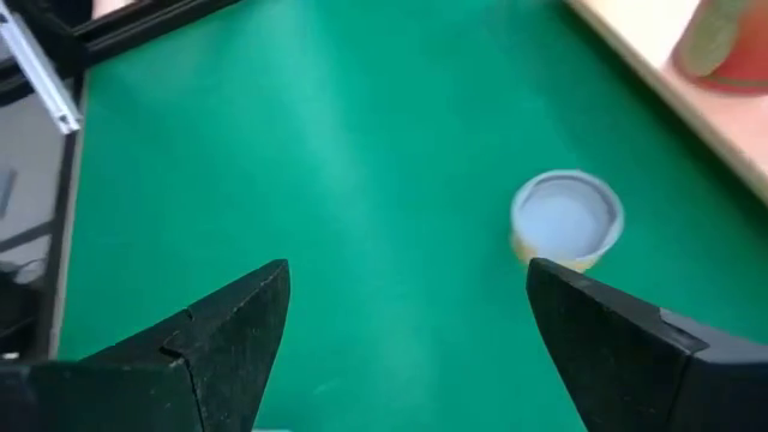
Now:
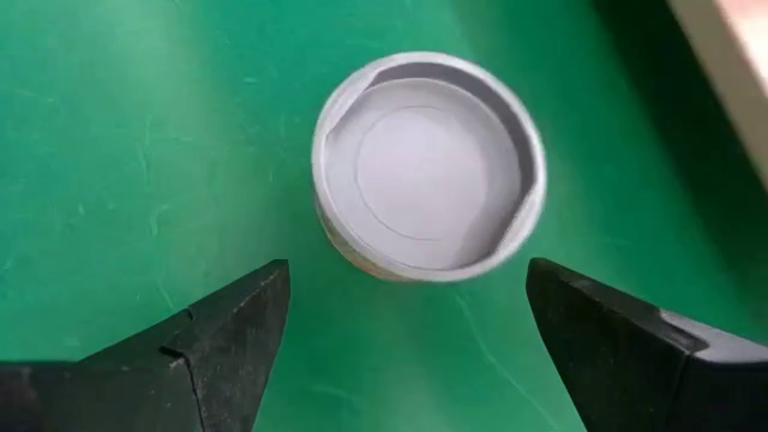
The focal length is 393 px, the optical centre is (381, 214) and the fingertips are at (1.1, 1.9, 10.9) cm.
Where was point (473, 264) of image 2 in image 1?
[590, 254]
